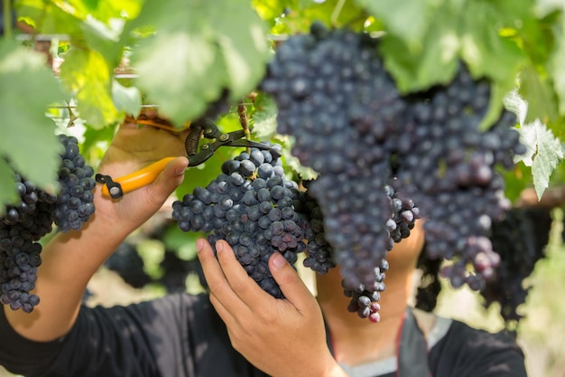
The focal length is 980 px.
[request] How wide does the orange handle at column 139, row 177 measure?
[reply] About 1.8cm
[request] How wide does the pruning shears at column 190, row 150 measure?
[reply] About 5.1cm
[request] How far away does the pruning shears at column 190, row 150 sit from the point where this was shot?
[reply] About 107.3cm
